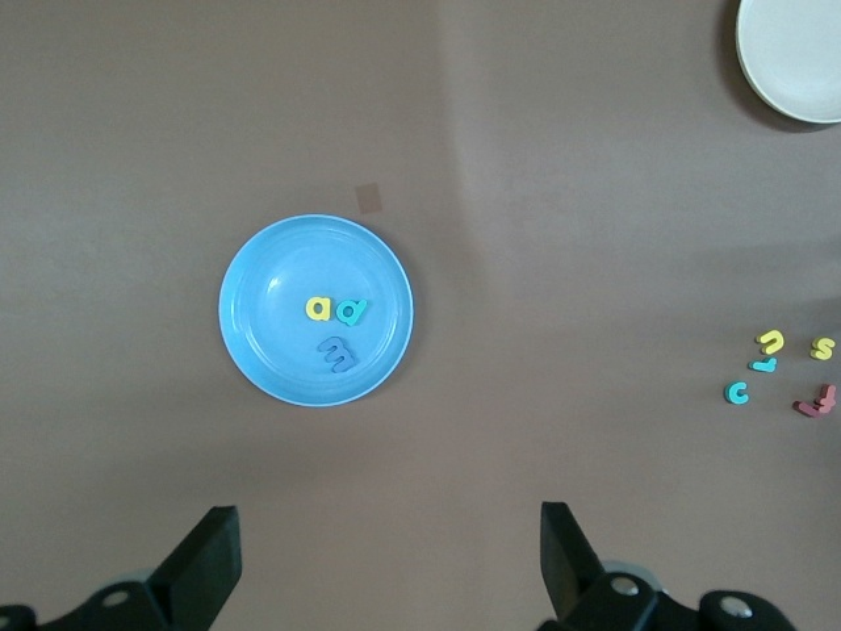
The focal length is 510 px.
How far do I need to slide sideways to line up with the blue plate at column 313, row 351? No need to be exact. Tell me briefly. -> About 4 inches to the left, I think.
